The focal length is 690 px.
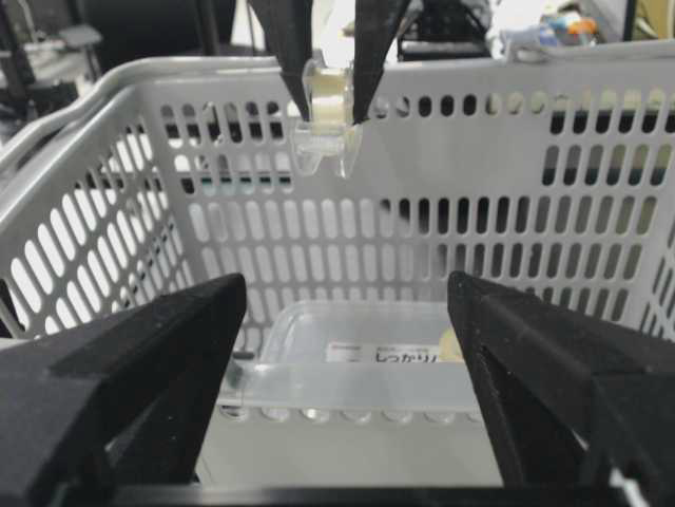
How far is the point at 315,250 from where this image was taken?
55.1 centimetres

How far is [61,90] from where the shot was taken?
2.725ft

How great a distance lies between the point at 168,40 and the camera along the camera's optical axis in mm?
1763

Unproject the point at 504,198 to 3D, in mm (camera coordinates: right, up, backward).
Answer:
(128, 49, -512)

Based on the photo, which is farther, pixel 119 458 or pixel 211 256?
pixel 211 256

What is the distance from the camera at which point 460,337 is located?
14.5 centimetres

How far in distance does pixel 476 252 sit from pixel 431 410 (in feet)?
1.122

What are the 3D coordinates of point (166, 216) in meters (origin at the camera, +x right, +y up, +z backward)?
(-0.125, 0.036, -0.514)

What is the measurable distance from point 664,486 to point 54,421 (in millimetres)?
70

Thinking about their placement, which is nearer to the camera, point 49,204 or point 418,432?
point 418,432

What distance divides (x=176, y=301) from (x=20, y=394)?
44 mm

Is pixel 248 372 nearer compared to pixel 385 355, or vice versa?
pixel 248 372

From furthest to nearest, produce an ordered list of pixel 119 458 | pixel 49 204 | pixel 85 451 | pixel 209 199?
pixel 209 199, pixel 49 204, pixel 119 458, pixel 85 451

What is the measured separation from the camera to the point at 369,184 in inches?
19.82

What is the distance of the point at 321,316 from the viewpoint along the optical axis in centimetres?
48.3

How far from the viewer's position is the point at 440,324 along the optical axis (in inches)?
18.55

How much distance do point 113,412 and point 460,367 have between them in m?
0.160

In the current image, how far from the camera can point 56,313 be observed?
370mm

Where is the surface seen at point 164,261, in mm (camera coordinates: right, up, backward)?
(-126, 2, -511)

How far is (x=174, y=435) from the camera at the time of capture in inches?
4.81

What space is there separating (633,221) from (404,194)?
0.538 feet

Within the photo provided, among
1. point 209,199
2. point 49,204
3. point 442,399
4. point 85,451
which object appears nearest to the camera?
point 85,451

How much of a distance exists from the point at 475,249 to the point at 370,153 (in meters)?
0.121
